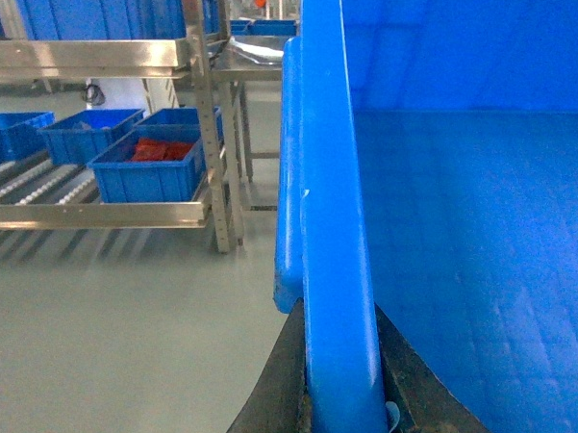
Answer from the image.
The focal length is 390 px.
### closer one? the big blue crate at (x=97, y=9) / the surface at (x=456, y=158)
the surface at (x=456, y=158)

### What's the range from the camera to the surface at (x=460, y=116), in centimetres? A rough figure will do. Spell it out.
thirty-two centimetres

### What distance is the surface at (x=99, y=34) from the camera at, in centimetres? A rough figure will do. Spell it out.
one hundred nine centimetres

